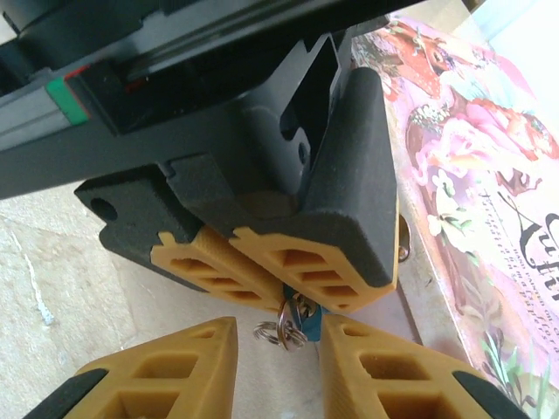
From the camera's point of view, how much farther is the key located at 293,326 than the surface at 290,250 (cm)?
2.7 cm
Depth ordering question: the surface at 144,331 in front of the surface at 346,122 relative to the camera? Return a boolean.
False
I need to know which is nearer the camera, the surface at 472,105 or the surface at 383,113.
The surface at 383,113
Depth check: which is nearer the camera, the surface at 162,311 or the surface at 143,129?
The surface at 143,129
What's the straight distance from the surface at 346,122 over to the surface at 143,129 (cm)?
4.3 cm
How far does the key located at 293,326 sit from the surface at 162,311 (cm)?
7.4 cm
